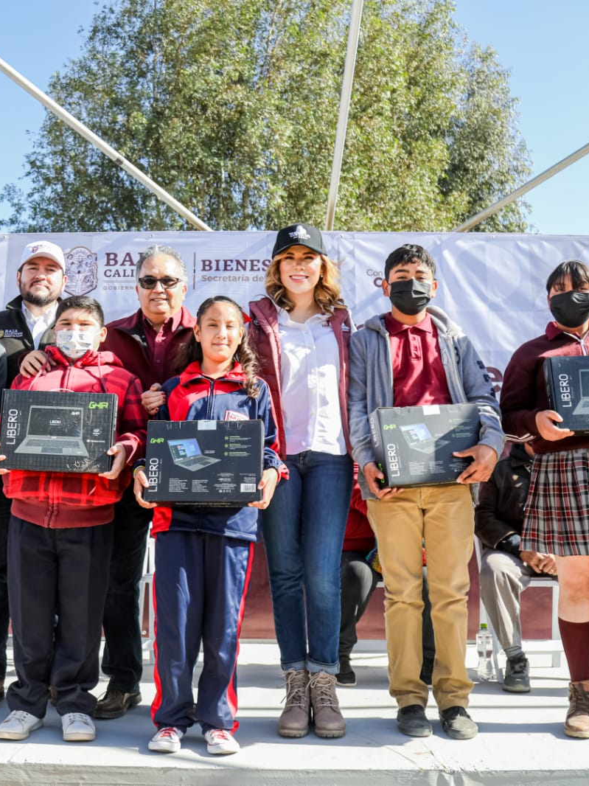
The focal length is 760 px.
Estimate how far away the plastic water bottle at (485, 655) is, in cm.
397.5
